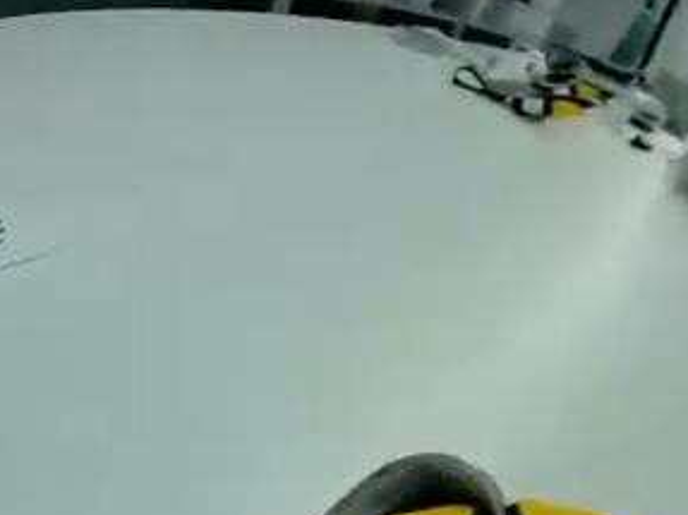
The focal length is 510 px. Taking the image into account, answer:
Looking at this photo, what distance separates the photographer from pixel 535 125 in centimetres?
75.8

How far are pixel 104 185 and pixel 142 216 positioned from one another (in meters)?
0.047

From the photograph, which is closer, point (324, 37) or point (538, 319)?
point (538, 319)

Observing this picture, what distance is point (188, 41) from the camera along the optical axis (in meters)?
0.640

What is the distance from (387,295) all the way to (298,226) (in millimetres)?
77

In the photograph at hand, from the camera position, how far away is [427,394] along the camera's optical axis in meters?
0.226

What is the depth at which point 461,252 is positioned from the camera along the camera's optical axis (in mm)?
345

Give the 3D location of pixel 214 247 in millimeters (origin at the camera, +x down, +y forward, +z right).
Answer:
(-6, 280, -73)

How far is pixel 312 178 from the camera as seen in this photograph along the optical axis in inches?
14.98

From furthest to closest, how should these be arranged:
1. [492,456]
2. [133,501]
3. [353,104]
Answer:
[353,104]
[492,456]
[133,501]

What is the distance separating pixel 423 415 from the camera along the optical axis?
0.213 metres

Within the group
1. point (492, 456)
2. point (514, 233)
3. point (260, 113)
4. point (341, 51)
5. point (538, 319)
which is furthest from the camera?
point (341, 51)

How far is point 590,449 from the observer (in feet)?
0.693

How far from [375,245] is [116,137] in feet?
0.727

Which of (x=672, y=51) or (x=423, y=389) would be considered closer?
(x=423, y=389)

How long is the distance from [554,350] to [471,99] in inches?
23.12

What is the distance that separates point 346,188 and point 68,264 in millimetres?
213

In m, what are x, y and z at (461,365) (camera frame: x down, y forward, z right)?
(0.054, 0.247, 0.058)

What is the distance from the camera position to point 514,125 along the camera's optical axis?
0.701m

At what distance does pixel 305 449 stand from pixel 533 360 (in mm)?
142

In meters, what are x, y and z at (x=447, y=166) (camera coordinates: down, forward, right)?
(-0.088, 0.476, 0.097)

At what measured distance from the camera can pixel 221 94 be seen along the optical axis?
48.9cm

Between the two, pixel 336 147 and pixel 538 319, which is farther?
pixel 336 147
